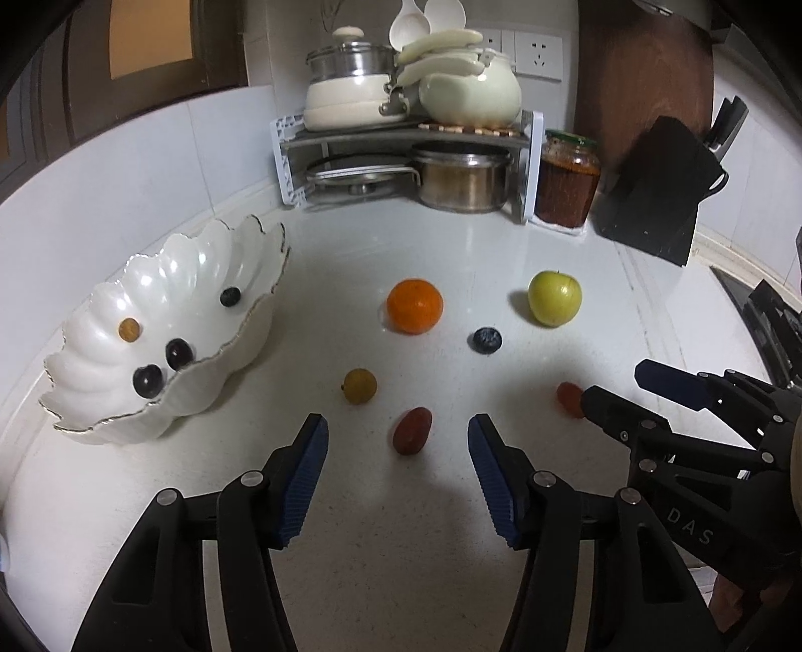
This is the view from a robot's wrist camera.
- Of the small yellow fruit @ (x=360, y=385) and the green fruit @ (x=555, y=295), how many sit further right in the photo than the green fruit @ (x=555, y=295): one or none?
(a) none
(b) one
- a
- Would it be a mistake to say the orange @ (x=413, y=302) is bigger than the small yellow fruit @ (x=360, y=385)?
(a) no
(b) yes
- a
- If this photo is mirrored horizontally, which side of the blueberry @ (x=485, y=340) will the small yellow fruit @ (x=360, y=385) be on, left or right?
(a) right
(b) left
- a
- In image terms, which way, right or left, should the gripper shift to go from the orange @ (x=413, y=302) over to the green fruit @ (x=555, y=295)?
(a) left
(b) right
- b
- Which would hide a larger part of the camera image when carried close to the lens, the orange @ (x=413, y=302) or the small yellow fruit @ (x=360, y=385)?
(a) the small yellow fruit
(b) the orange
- b
